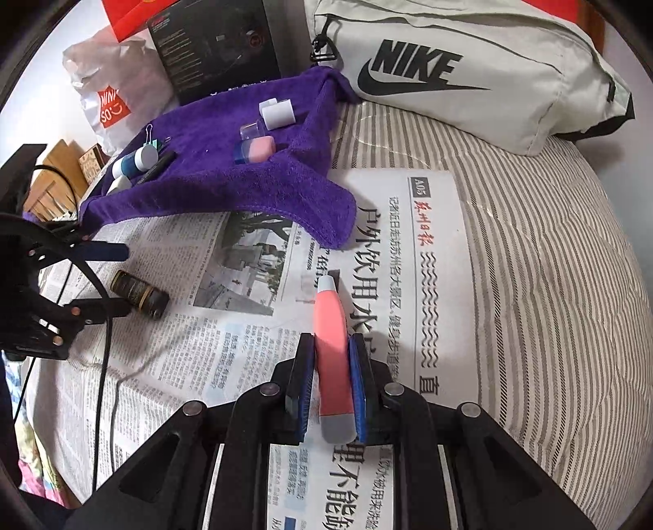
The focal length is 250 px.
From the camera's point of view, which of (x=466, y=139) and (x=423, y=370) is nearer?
(x=423, y=370)

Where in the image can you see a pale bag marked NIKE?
(469, 69)

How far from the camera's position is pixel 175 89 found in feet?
0.965

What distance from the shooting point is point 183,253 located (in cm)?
17.5

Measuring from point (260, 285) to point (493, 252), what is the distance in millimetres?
153

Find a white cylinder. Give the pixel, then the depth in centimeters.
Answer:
(279, 112), 21.3 centimeters

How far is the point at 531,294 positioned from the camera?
12.5 centimetres

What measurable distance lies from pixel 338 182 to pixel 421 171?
64mm

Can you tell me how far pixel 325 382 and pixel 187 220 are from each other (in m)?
0.179

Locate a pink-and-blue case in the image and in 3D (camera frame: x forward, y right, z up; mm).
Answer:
[255, 148], at (189, -66, 111)

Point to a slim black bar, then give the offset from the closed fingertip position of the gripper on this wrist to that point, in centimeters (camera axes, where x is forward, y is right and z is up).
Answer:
[156,167], offset (10.0, -21.3, 17.0)

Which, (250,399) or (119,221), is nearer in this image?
(250,399)

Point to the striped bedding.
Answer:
(551, 285)

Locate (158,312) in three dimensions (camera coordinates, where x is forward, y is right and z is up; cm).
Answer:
(14.6, -12.3, -2.5)

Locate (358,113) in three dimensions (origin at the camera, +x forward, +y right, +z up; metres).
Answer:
(0.242, 0.030, 0.187)

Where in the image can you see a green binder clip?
[152, 139]

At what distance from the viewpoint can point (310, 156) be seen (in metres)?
0.154

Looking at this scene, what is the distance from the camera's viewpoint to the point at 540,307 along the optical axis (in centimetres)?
12.0

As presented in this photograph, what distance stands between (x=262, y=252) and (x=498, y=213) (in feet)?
0.578

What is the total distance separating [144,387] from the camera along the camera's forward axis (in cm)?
12.2

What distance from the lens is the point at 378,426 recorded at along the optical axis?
0.065 meters

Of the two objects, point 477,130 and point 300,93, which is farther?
point 300,93

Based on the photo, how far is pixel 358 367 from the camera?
9.1 centimetres
